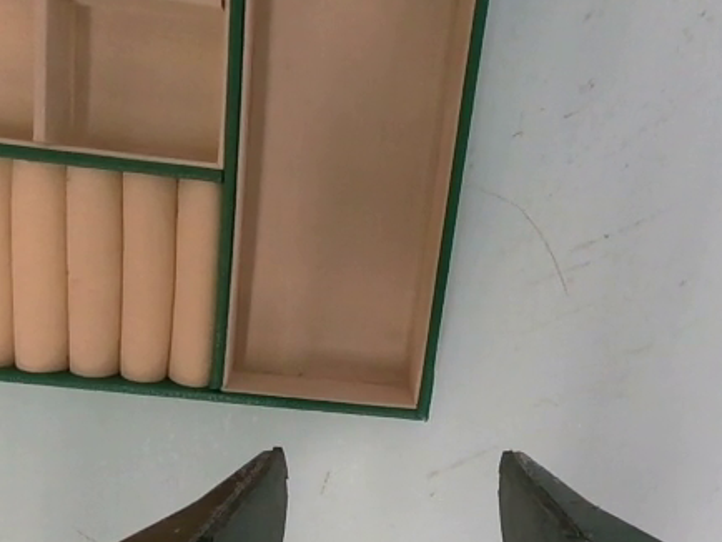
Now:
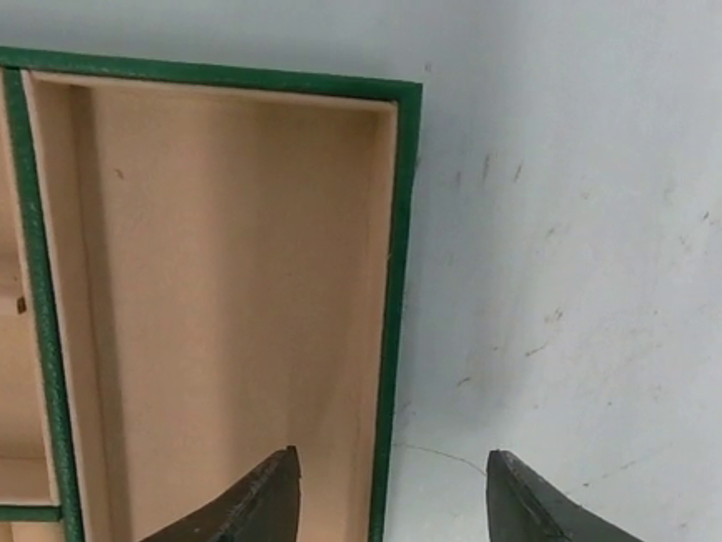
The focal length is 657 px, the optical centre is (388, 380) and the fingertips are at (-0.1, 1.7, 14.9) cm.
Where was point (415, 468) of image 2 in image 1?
[477, 205]
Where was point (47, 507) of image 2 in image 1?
[214, 170]
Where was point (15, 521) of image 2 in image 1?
[186, 178]
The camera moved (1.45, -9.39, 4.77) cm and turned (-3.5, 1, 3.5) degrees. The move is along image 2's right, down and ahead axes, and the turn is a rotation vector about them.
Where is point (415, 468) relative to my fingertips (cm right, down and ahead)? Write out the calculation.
Same point in image 1: (477, 205)
Lens distortion: small
Corrected for the turn = (477, 205) rotated by (3.5, -1, -3.5) degrees = (455, 157)
Shift in y = 157 - 468 = -311 px
Pixels from centre = 157 - 380 = -223 px
Depth = (focal length * move down - pixels from centre * move ahead) / shift = (657 * (-9.39) - (-223) * 4.77) / (-311) = (-6169.23 - (-1063.71)) / (-311) = -5105.52 / (-311) = 16.4 cm
Right of the camera = (x - centre x) * depth / focal length = (415 - 388) * 16.4 / 657 = 0.7 cm
Down from the camera = (y - centre y) * depth / focal length = (468 - 380) * 16.4 / 657 = 2.2 cm
From the fingertips = (right, down, depth) - fingertips = (0.7, 2.2, 16.4) - (-0.1, 1.7, 14.9) = (0.8, 0.5, 1.5) cm
Between the fingers? maybe
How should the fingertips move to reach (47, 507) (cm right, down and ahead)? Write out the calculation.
Same point in image 1: (214, 170)
Lens distortion: small
Corrected for the turn = (214, 170) rotated by (3.5, -1, -3.5) degrees = (184, 135)
Shift in y = 135 - 507 = -372 px
Pixels from centre = 135 - 380 = -245 px
Depth = (focal length * move down - pixels from centre * move ahead) / shift = (657 * (-9.39) - (-245) * 4.77) / (-372) = (-6169.23 - (-1168.65)) / (-372) = -5000.58 / (-372) = 13.4 cm
Right of the camera = (x - centre x) * depth / focal length = (47 - 388) * 13.4 / 657 = -7.0 cm
Down from the camera = (y - centre y) * depth / focal length = (507 - 380) * 13.4 / 657 = 2.6 cm
From the fingertips = (right, down, depth) - fingertips = (-7.0, 2.6, 13.4) - (-0.1, 1.7, 14.9) = (-6.9, 0.9, -1.5) cm
Between the fingers? no
